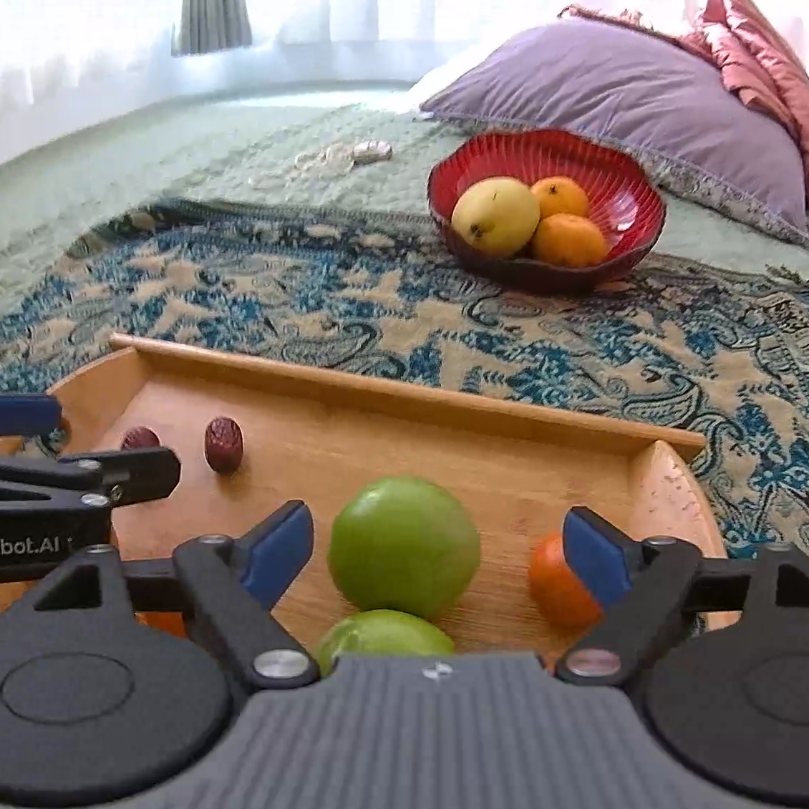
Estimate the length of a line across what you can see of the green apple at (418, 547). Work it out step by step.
True span ≈ 5.4 cm
Edges: (331, 536), (480, 556)
Apparent span = √((480 - 331)² + (556 - 536)²) = 150 px
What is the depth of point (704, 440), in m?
0.266
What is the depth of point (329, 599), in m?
0.207
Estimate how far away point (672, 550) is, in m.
0.090
